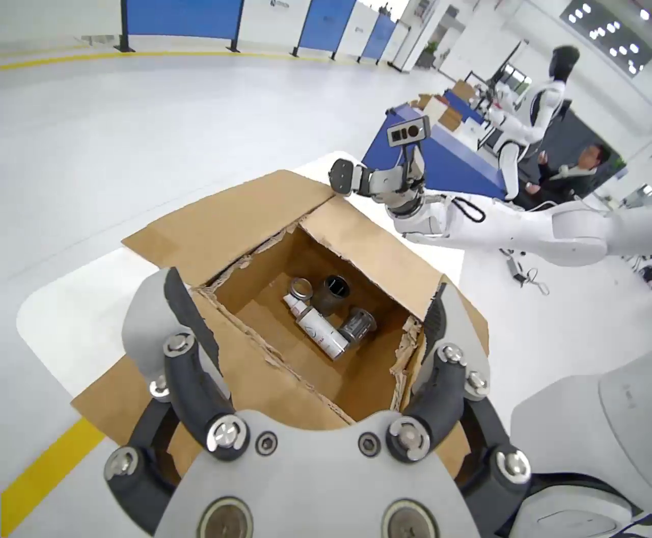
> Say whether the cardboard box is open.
Yes, the cardboard box is open.
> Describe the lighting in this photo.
Bright indoor lighting
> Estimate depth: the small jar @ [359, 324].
433 mm, roughly.
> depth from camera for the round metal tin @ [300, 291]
Its depth is about 454 mm.
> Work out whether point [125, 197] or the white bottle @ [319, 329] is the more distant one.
Point [125, 197], I'd say.
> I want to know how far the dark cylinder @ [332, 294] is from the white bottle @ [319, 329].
Around 62 mm, point to point.
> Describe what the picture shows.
A gripper is over an open cardboard box holding a white bottle and several small round containers, with a white robot arm beside it and another robot and a seated person in the background.
